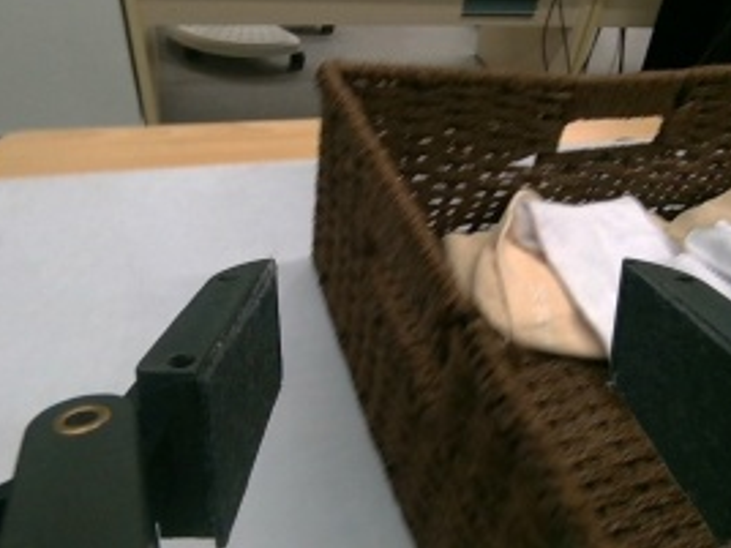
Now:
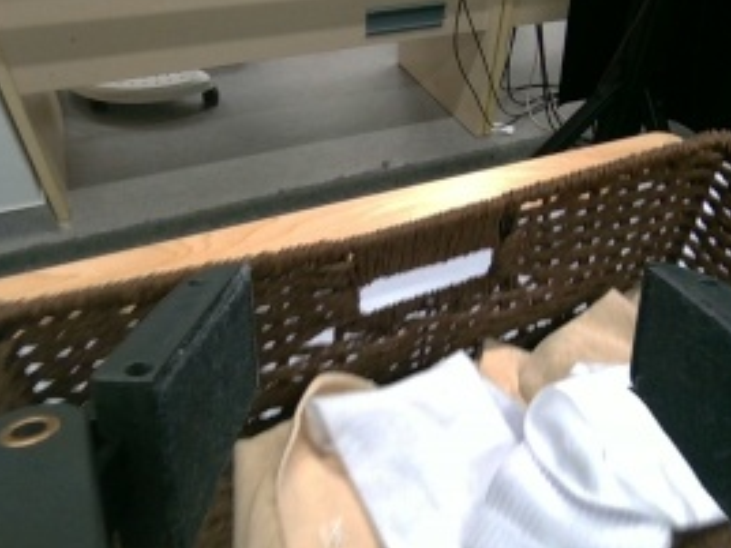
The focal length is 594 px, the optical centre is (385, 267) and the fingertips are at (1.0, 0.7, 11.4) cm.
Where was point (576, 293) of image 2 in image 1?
[714, 179]
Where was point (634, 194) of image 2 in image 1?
out of view
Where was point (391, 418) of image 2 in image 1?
[581, 224]
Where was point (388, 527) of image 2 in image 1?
[581, 295]
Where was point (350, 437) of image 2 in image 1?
[550, 230]
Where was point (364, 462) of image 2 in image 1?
[560, 249]
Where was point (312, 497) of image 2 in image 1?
[520, 269]
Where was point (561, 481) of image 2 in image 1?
[725, 272]
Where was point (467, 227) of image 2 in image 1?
[654, 90]
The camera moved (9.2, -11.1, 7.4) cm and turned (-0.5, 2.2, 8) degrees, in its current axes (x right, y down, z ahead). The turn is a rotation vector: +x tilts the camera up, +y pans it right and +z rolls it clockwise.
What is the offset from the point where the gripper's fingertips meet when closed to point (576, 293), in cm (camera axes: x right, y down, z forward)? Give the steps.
Same point in image 1: (714, 179)
Lens distortion: small
With the camera's turn undone = (714, 179) rotated by (0.5, -2.2, -8) degrees = (670, 133)
Shift in y = 133 - 293 = -160 px
Pixels from centre = 133 - 267 = -134 px
Depth = (focal length * move down - pixels from centre * move ahead) / shift = (594 * (-11.1) - (-134) * 7.4) / (-160) = (-6593.4 - (-991.6)) / (-160) = -5601.8 / (-160) = 35.0 cm
Right of the camera = (x - centre x) * depth / focal length = (576 - 385) * 35.0 / 594 = 11.3 cm
Down from the camera = (y - centre y) * depth / focal length = (293 - 267) * 35.0 / 594 = 1.5 cm
Offset = (right, down, depth) - fingertips = (11.3, 1.5, 35.0) - (1.0, 0.7, 11.4) = (10.3, 0.8, 23.6) cm
Between the fingers? no
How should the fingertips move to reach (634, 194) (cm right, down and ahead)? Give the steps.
Same point in image 1: out of view, so can't triangulate
Depth ~ 32.6 cm
Right of the camera = (x - centre x) * depth / focal length = (634 - 385) * 32.6 / 594 = 13.7 cm
Down from the camera = (y - centre y) * depth / focal length = (194 - 267) * 32.6 / 594 = -4.0 cm
Offset = (right, down, depth) - fingertips = (13.7, -4.0, 32.6) - (1.0, 0.7, 11.4) = (12.7, -4.7, 21.2) cm
Between the fingers? no
